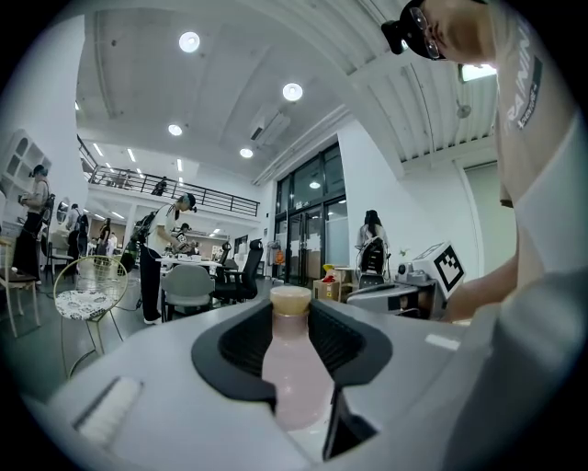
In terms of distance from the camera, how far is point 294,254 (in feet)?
15.716

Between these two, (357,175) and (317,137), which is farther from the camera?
(317,137)

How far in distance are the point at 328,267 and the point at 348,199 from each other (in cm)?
169.4

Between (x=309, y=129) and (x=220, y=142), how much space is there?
11.457 feet

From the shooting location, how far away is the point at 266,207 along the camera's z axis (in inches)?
234.90

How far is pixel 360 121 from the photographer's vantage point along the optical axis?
4.058ft

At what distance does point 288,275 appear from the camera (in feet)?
15.924

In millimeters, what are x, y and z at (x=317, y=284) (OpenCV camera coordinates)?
(499, 982, 2535)

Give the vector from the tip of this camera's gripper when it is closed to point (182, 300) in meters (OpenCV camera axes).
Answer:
(-0.943, 0.523, 0.835)

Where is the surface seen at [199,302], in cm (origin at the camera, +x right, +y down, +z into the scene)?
(-82.4, 62.1, 104.5)

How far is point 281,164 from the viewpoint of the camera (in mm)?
5469

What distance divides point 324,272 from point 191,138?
687.4 cm

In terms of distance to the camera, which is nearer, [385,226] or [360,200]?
[385,226]

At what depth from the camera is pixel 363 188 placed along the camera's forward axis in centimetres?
274.8

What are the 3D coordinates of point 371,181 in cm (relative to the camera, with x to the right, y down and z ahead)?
(170.4, -109.8, 260.8)

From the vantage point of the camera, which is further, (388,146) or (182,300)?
(388,146)

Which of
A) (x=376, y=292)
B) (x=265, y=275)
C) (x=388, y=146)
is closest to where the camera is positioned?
(x=376, y=292)

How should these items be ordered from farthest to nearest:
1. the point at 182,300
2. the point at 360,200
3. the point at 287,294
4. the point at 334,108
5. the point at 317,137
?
the point at 317,137, the point at 334,108, the point at 360,200, the point at 182,300, the point at 287,294

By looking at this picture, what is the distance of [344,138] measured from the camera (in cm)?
326.9

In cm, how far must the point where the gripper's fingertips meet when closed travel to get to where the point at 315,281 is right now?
268.2

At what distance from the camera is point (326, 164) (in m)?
4.268

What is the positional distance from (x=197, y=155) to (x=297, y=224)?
5265mm

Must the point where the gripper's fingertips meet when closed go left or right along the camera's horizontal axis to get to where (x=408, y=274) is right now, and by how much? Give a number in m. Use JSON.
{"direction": "right", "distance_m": 0.187}

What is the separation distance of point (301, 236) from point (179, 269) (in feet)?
12.592

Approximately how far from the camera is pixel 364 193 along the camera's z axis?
2.719 meters

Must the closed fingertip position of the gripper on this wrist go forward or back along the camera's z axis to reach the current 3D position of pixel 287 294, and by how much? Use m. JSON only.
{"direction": "back", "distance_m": 0.024}

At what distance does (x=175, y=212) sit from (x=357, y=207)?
3.204m
